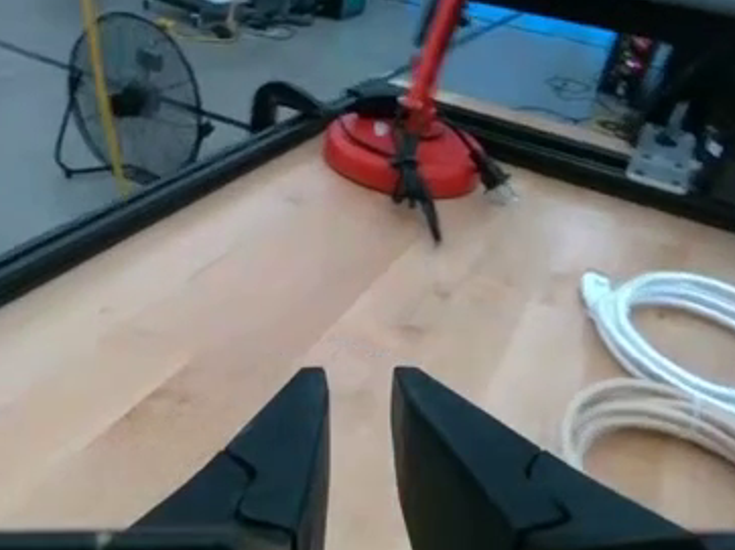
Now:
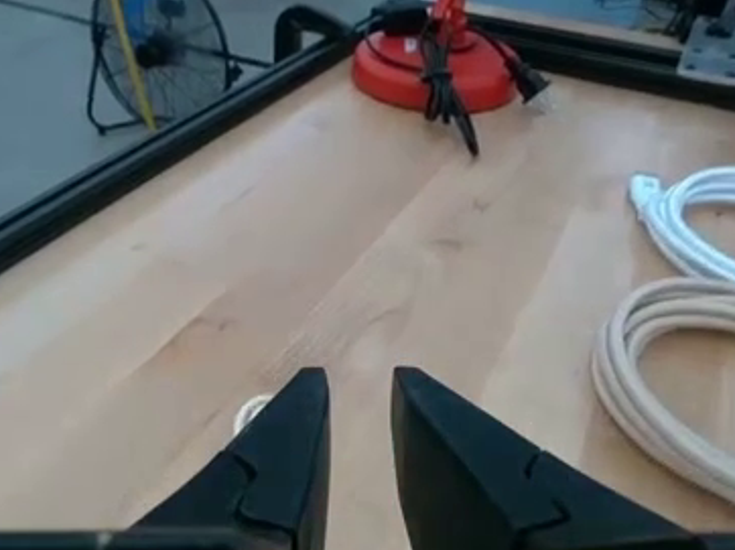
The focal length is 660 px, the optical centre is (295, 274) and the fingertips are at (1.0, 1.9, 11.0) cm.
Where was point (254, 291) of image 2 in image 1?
[218, 364]
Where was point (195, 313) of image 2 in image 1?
[158, 383]
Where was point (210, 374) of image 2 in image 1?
[169, 448]
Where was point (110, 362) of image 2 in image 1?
[69, 429]
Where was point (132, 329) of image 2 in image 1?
[94, 397]
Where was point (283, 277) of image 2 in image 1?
[247, 352]
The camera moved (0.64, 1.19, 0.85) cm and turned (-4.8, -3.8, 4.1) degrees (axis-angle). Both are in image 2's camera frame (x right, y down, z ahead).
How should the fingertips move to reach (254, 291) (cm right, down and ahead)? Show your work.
Same point in image 1: (218, 364)
Lens distortion: small
Without the rotation = (218, 364) rotated by (4.8, 3.8, -4.1) degrees = (267, 312)
Disparity in y = 312 − 291 = 21 px
Pixels from centre = 312 − 274 = 38 px
Depth = (focal length × move down − pixels from centre × move ahead) ÷ disparity = (660 × 1.19 − 38 × 0.85) ÷ 21 = (785.4 − 32.3) ÷ 21 = 753.1 ÷ 21 = 35.9 cm
Right of the camera = (x − centre x) × depth ÷ focal length = (254 − 295) × 35.9 ÷ 660 = -2.2 cm
Down from the camera = (y − centre y) × depth ÷ focal length = (291 − 274) × 35.9 ÷ 660 = 0.9 cm
From the fingertips = (right, down, depth) − fingertips = (-2.2, 0.9, 35.9) − (1.0, 1.9, 11.0) = (-3.2, -1.0, 24.9) cm
Would closing now pinch that exact spot? no
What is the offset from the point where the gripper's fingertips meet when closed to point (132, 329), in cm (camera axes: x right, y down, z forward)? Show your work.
Same point in image 1: (94, 397)
Lens distortion: small
Without the rotation = (94, 397) rotated by (4.8, 3.8, -4.1) degrees = (150, 351)
Disparity in y = 351 − 329 = 22 px
Pixels from centre = 351 − 274 = 77 px
Depth = (focal length × move down − pixels from centre × move ahead) ÷ disparity = (660 × 1.19 − 77 × 0.85) ÷ 22 = (785.4 − 65.45) ÷ 22 = 719.95 ÷ 22 = 32.7 cm
Right of the camera = (x − centre x) × depth ÷ focal length = (132 − 295) × 32.7 ÷ 660 = -8.1 cm
Down from the camera = (y − centre y) × depth ÷ focal length = (329 − 274) × 32.7 ÷ 660 = 2.7 cm
From the fingertips = (right, down, depth) − fingertips = (-8.1, 2.7, 32.7) − (1.0, 1.9, 11.0) = (-9.1, 0.8, 21.7) cm
Would closing now pinch that exact spot? no
